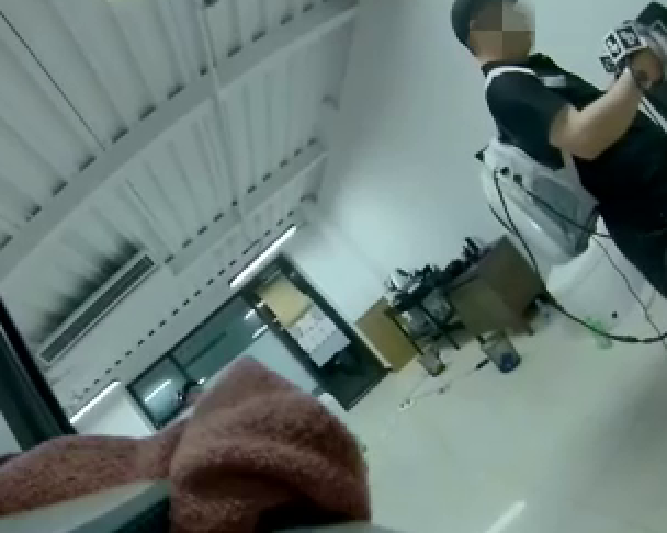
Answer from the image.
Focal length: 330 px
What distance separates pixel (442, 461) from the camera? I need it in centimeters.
Approx. 205.6 cm.
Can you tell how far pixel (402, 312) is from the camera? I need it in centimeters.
Approx. 419.4 cm.
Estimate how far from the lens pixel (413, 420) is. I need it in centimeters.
Approx. 291.6 cm.
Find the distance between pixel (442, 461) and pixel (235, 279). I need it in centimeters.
Approx. 301.9 cm.
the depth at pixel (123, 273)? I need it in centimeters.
Approx. 232.3 cm.
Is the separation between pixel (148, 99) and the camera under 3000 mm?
Yes.
